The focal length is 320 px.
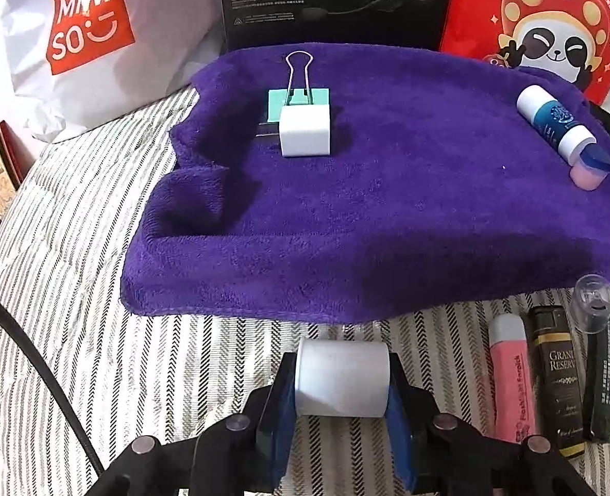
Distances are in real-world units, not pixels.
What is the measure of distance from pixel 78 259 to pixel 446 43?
0.356m

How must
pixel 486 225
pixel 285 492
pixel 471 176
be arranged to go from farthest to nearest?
pixel 471 176
pixel 486 225
pixel 285 492

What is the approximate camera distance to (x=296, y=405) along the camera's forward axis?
0.096 m

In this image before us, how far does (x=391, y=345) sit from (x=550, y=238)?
8.6 cm

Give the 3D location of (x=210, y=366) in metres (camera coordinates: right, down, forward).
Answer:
(-0.042, 0.050, 0.125)

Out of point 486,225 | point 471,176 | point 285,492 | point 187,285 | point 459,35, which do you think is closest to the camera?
point 285,492

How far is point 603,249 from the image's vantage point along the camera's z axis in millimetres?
104

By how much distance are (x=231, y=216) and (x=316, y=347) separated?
0.283 ft

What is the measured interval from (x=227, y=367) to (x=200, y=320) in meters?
0.026

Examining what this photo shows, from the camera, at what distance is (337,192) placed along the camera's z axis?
0.170 metres

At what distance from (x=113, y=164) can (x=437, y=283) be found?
0.246m

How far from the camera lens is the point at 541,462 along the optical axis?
0.046 meters

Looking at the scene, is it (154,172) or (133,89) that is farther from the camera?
(133,89)

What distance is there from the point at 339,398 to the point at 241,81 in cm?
22.0

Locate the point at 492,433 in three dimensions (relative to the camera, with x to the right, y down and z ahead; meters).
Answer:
(0.077, 0.077, 0.098)

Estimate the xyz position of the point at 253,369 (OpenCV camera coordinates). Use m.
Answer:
(-0.022, 0.050, 0.123)

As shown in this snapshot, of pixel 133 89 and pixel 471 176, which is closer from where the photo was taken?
pixel 471 176

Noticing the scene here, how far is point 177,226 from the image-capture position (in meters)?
0.129

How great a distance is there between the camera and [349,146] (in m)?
0.191

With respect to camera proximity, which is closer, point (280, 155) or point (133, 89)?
point (280, 155)

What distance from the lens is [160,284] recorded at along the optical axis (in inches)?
4.99

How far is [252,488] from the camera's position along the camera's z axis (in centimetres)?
6.2

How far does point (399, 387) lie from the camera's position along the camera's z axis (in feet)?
0.291
